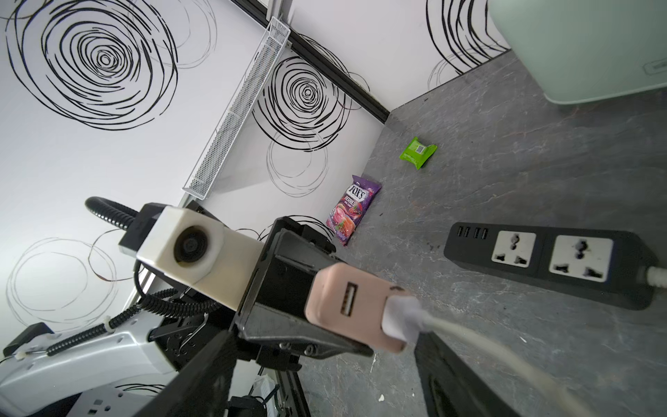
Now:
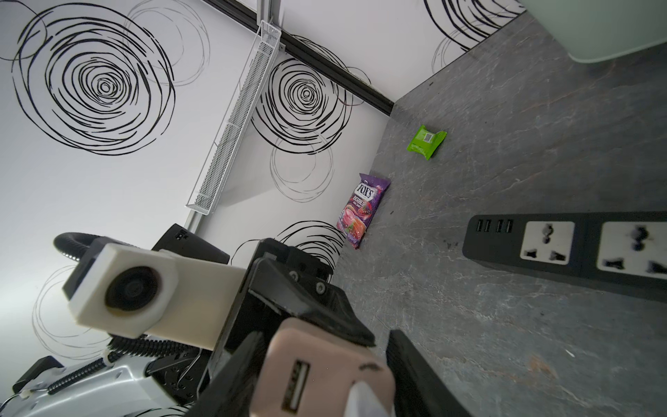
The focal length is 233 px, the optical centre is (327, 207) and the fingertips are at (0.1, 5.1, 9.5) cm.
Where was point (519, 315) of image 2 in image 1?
[486, 308]
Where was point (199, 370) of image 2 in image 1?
[205, 339]
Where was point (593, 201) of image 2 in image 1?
[551, 218]
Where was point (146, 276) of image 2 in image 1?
[199, 236]
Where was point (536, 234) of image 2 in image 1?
[506, 242]
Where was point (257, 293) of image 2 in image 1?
[284, 257]
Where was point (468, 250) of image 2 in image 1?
[448, 252]
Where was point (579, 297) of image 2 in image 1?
[534, 295]
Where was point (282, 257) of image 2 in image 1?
[297, 233]
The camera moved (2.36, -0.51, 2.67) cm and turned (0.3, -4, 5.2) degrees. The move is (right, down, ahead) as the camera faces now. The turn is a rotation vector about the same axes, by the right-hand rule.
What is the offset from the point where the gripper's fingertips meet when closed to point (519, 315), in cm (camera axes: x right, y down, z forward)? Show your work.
Match in image 1: (486, 308)
Lens distortion: small
Without the rotation = (486, 308) rotated by (-0.3, 4, -5.2) degrees = (521, 299)
Parallax in y = 299 - 315 = -16 px
Pixels from centre = 299 - 207 = 92 px
Depth = (focal length · move down - pixels from centre · move ahead) / parallax = (233 · (-0.51) - 92 · 2.67) / (-16) = (-118.83 - 245.64) / (-16) = -364.47 / (-16) = 22.8 cm
Right of the camera ≈ 18.8 cm
Down from the camera ≈ 9.8 cm
Offset = (right, down, depth) - fingertips = (18.8, 9.8, 22.8) - (0.1, 5.1, 9.5) = (18.7, 4.7, 13.3) cm
Is that point where the fingertips would close? no
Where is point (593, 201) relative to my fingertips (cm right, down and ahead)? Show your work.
Match in image 1: (551, 218)
Lens distortion: small
Without the rotation = (551, 218) rotated by (-0.3, 4, -5.2) degrees = (585, 197)
Parallax in x = 585 - 593 = -8 px, too small to triangulate
Estimated depth ≈ 20.2 cm
Right of the camera = (x - centre x) · depth / focal length = (593 - 327) · 20.2 / 233 = 23.1 cm
Down from the camera = (y - centre y) · depth / focal length = (201 - 207) · 20.2 / 233 = -0.5 cm
Offset = (right, down, depth) - fingertips = (23.1, -0.5, 20.2) - (0.1, 5.1, 9.5) = (23.0, -5.6, 10.7) cm
Is that point where the fingertips would close? no
